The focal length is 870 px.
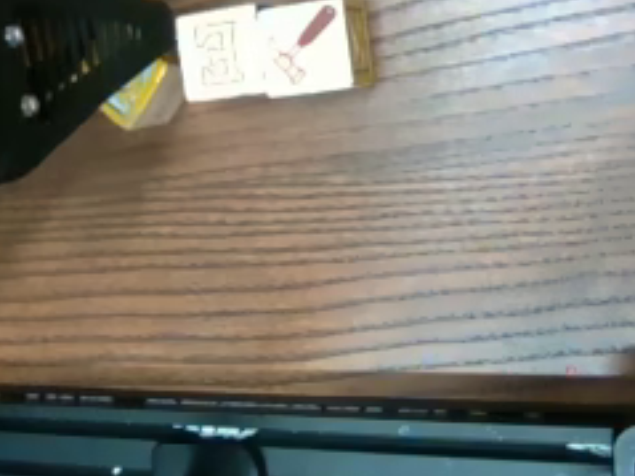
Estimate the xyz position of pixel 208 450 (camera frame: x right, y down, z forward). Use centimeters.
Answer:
(-4.2, 8.3, 33.8)

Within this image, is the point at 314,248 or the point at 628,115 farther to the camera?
the point at 314,248

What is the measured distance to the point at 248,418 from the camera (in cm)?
33.4

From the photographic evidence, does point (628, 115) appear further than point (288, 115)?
No

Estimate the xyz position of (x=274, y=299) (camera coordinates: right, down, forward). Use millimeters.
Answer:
(-17, 24, 342)

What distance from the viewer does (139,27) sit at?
0.943 ft

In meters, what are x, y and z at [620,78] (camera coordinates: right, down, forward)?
(0.100, -0.053, 0.285)

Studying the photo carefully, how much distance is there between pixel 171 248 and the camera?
35.1 cm

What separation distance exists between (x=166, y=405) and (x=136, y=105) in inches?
4.79

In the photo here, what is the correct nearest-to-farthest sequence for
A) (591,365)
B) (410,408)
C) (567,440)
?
(567,440), (591,365), (410,408)

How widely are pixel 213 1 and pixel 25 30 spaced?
0.09 metres

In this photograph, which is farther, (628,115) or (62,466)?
(62,466)

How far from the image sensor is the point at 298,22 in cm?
28.4

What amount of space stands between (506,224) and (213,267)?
11.7 centimetres

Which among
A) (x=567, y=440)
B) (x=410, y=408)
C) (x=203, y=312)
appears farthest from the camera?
(x=203, y=312)

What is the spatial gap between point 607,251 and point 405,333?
7.9 cm

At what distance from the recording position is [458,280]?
316 millimetres

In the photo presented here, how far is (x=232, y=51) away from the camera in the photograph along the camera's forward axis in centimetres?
29.3

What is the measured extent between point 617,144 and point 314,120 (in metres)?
0.11

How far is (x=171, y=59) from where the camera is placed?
1.025 ft

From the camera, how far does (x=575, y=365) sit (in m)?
0.31

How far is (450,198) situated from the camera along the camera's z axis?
0.31 m

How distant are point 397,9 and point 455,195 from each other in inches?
2.72
